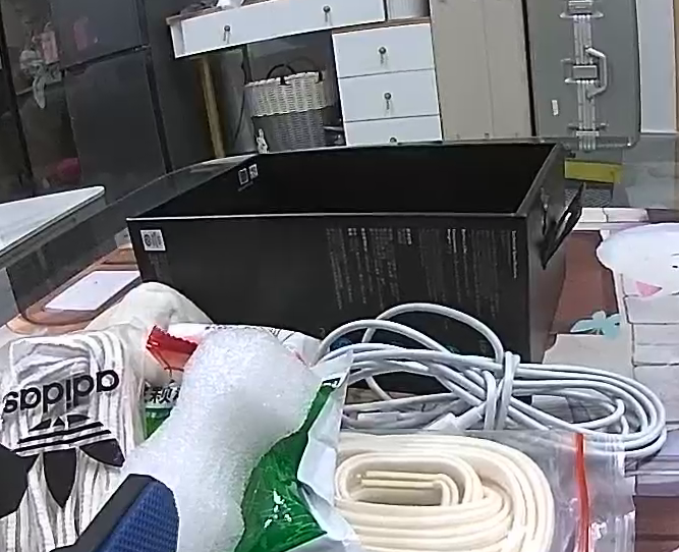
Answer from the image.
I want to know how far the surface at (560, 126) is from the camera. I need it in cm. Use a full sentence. The estimated depth of the surface at (560, 126) from the camera is 188.2 cm.
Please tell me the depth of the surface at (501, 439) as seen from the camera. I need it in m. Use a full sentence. Looking through the camera, the surface at (501, 439) is about 0.190 m away.
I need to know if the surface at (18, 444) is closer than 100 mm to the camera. Nope.
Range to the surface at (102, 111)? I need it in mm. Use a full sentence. Relative to the camera, the surface at (102, 111) sits at a depth of 2450 mm.
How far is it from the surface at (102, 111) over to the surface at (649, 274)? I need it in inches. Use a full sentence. The distance of the surface at (102, 111) from the surface at (649, 274) is about 100.0 in.
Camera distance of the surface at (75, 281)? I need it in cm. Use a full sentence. In this image, the depth of the surface at (75, 281) is roughly 44.4 cm.
